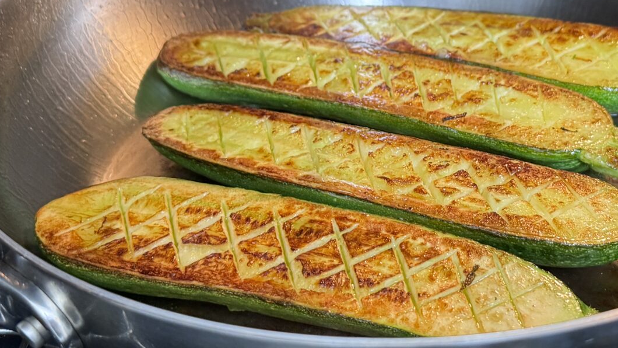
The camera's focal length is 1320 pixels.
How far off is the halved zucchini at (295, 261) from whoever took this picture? approx. 15.9 in
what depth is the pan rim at approx. 13.1 in
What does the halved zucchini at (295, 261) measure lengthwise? approx. 6.7 in
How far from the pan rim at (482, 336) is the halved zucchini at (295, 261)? approx. 3.5 in
